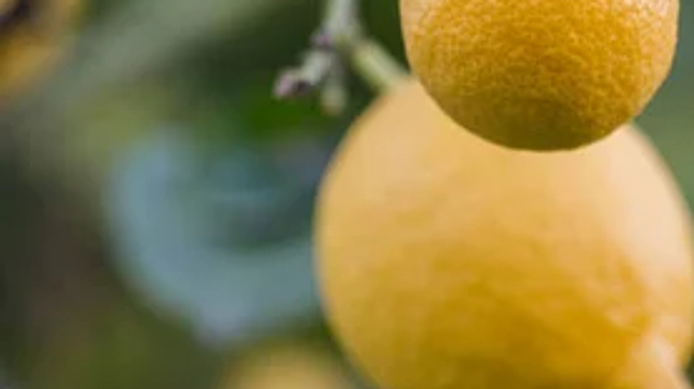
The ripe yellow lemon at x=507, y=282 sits thirty-nine centimetres from the camera.
